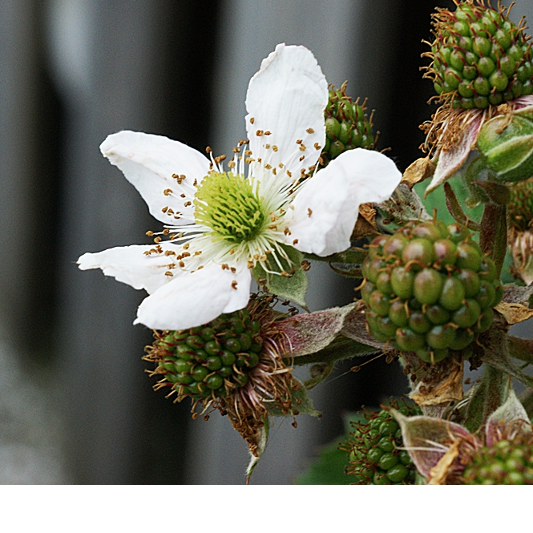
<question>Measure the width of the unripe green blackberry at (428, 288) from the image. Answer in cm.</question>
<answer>1.2 centimetres</answer>
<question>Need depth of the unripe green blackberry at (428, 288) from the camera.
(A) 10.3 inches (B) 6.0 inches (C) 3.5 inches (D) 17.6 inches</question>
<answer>C</answer>
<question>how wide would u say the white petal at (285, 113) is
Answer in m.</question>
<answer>0.008 metres</answer>
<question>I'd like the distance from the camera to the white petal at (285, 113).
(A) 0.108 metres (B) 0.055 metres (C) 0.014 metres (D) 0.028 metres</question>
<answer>A</answer>
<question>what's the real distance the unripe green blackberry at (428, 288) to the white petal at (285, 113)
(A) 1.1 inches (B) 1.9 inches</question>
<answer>A</answer>
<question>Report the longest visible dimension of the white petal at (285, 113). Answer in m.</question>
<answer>0.014 metres</answer>
